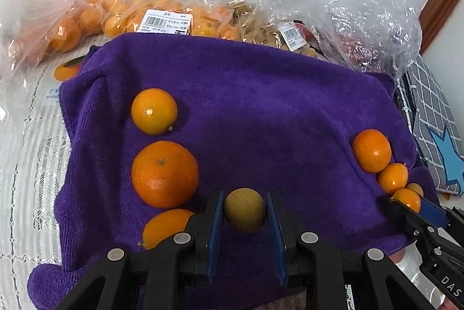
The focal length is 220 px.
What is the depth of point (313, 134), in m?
0.207
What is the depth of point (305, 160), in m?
0.186
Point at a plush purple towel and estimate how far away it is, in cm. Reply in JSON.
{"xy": [266, 118], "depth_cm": 20.0}
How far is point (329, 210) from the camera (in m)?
0.166
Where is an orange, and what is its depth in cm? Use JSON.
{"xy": [163, 170], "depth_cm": 11.5}
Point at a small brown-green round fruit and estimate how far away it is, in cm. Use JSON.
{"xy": [245, 207], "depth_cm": 11.0}
